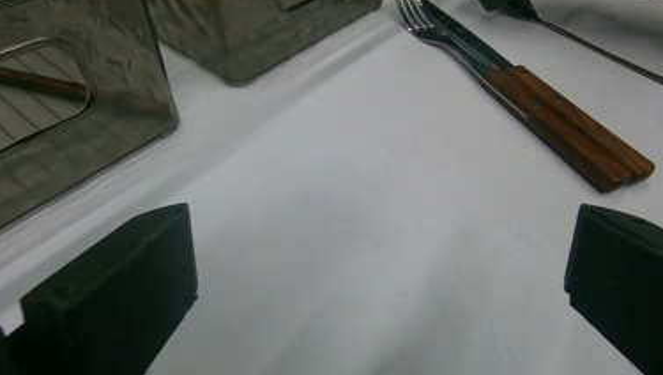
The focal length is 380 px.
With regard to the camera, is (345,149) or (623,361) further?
(345,149)

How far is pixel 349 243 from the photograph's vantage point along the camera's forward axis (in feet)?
0.518

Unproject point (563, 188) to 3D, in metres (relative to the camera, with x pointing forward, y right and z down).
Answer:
(0.185, 0.115, 0.000)

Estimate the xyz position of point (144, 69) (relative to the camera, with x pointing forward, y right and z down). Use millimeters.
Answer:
(161, -78, -49)

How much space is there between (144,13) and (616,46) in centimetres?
31.9

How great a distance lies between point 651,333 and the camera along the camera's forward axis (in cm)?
6.5

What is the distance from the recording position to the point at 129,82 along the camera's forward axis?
159 millimetres

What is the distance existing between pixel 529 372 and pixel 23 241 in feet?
0.633

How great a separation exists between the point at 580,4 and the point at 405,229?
304 millimetres

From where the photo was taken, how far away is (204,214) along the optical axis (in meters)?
0.163

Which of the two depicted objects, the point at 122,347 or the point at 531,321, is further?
the point at 531,321

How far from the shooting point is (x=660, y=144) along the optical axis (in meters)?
0.212

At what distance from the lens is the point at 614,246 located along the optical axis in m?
0.071

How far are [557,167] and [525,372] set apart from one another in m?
0.111

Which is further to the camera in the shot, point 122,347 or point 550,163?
point 550,163

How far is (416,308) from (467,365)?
2.5cm

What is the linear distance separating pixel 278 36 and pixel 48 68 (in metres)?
0.126

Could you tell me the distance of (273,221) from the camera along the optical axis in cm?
16.3

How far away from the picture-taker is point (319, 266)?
15.1 cm

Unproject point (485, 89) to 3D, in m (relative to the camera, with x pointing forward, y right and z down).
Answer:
(0.233, 0.095, -0.061)

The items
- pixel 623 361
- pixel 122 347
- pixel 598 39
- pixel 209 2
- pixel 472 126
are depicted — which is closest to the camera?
pixel 122 347

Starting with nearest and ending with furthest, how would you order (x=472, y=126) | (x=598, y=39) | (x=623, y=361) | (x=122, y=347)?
(x=122, y=347), (x=623, y=361), (x=472, y=126), (x=598, y=39)

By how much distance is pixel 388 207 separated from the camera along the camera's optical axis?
171mm
